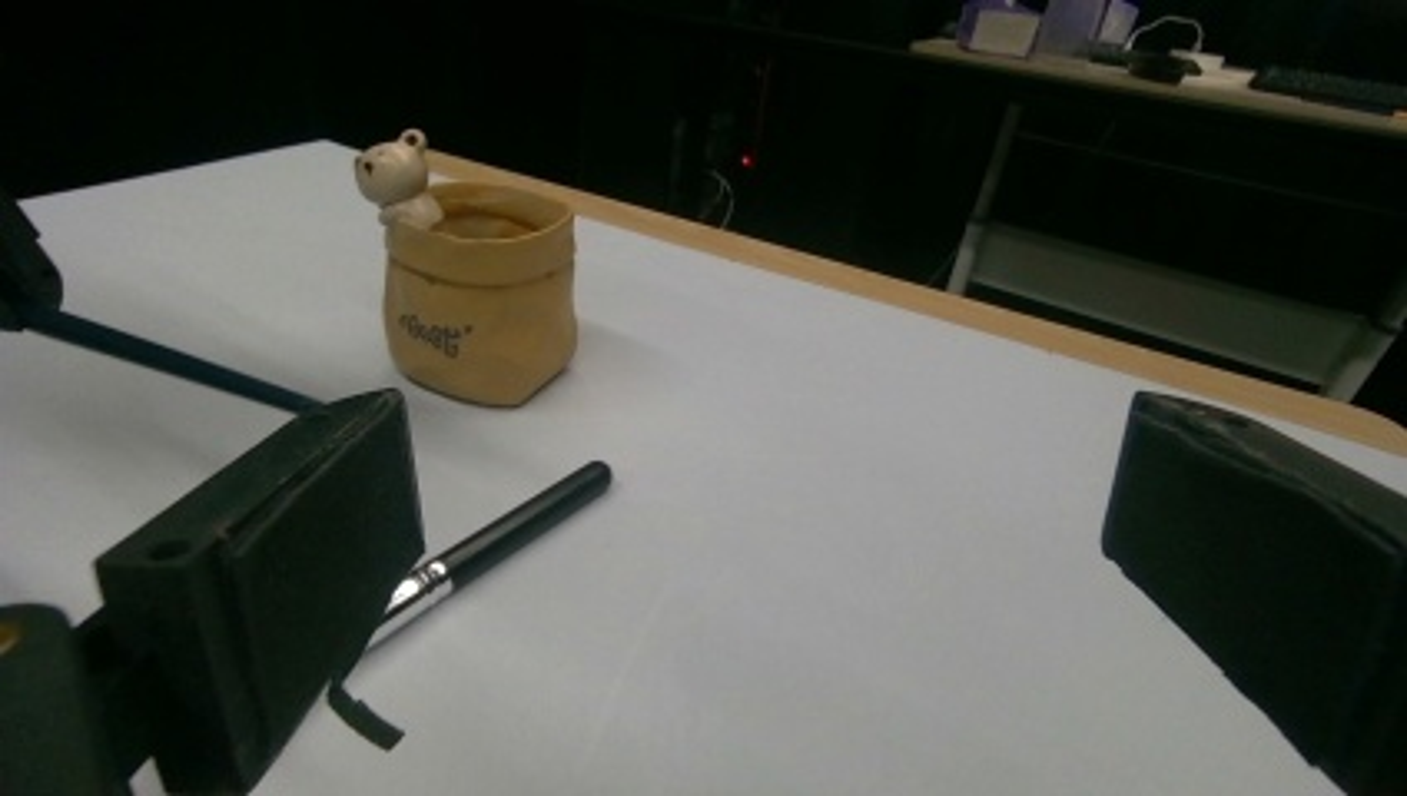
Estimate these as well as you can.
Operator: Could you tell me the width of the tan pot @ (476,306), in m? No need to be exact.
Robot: Something like 0.08 m.
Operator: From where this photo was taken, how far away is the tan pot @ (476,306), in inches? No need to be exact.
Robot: I'd estimate 11 in.
